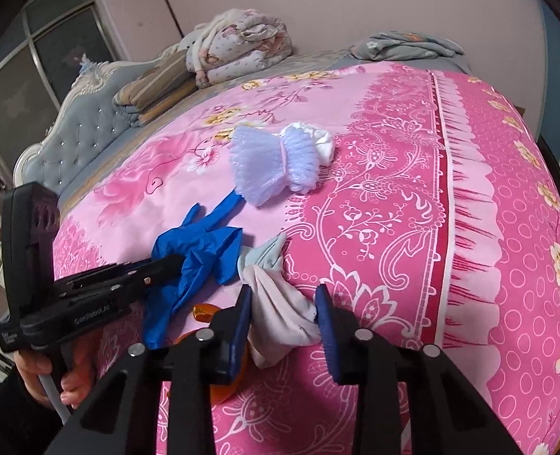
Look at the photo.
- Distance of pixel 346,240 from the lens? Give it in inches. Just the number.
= 6.3
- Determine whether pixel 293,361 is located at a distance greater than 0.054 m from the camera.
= yes
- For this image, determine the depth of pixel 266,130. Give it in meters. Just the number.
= 0.331
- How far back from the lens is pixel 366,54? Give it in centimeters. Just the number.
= 73.4
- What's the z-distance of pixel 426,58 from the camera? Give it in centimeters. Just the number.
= 66.2
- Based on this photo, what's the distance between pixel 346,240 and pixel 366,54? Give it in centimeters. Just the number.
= 99.9
